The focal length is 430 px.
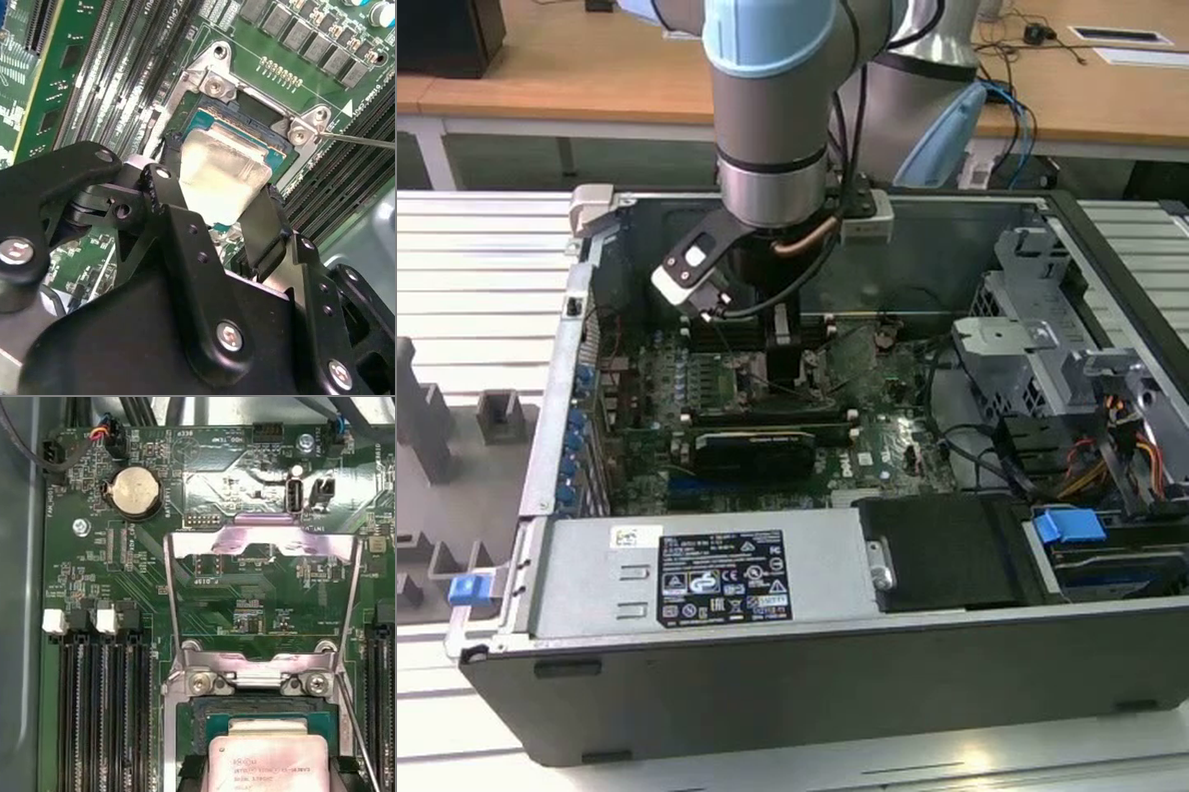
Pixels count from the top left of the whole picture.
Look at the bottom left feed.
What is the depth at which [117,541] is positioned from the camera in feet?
0.613

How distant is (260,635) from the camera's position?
0.176 metres

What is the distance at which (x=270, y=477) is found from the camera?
18.1cm

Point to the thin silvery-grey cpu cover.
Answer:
(262, 534)

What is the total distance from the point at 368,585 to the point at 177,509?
85mm

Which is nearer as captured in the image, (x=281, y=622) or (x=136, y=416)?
(x=281, y=622)

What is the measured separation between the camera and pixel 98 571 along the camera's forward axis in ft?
0.613

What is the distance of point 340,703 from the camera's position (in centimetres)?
16.7

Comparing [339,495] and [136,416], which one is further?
[136,416]

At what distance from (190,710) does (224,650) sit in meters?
0.027

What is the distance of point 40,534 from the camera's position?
0.190 m

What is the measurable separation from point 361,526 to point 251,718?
90mm

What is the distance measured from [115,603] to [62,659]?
0.031 meters

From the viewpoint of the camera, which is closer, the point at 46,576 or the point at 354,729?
the point at 354,729

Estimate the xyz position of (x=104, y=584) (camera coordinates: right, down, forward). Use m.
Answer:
(-0.039, -0.004, 0.186)

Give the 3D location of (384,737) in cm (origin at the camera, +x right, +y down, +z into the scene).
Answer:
(7.4, 5.7, 16.4)

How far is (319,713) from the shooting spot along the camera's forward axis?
0.515 ft

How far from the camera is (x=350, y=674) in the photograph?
0.169 metres
